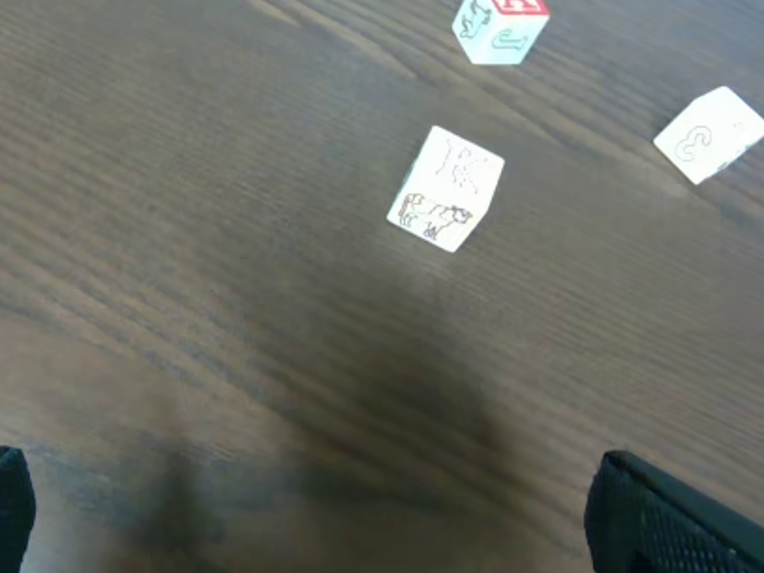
The planar move that aligns the end effector with the cube at column 719, row 126 is 0.19 metres right and 0.01 metres up.
Pointing the fingers straight at the block at column 447, row 188 calls for a shift of 0.05 metres right and 0.00 metres up.
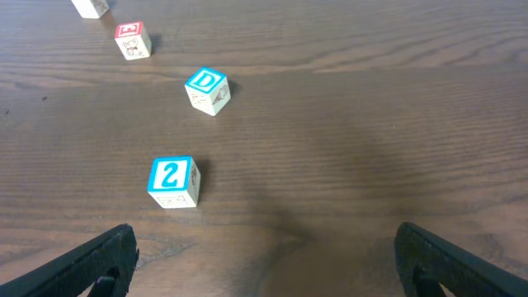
The planar move that aligns the end effector with the cube at column 133, row 40 is 0.15 metres left and 0.06 metres up.
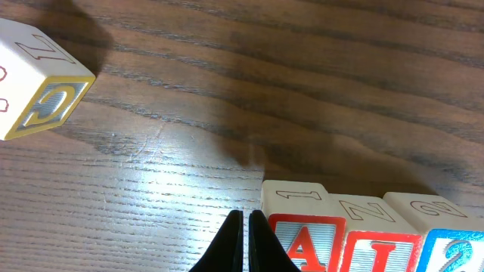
The planar move that aligns the end effector with the cube at column 382, row 239 is 0.05 metres right and 0.00 metres down.
